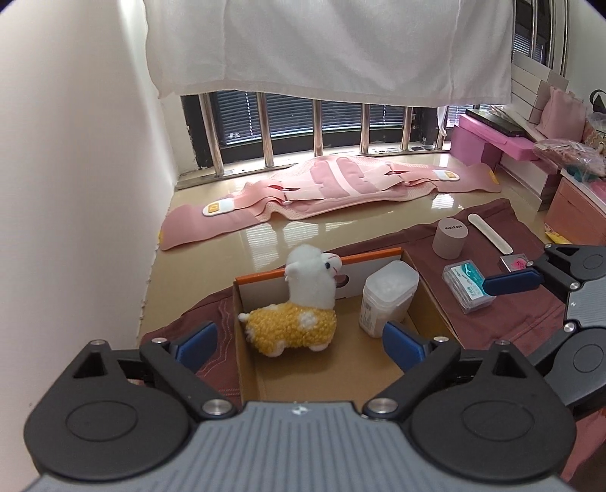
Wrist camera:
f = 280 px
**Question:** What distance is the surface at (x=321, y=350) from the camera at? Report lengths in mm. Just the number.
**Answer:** 335

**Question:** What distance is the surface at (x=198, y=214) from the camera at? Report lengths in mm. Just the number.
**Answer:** 578

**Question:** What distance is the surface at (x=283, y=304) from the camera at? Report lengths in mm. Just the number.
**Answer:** 317

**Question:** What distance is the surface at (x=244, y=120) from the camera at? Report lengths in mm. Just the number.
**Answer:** 713

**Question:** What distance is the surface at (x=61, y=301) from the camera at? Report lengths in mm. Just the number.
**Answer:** 211

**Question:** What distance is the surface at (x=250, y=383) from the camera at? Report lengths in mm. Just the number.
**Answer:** 273

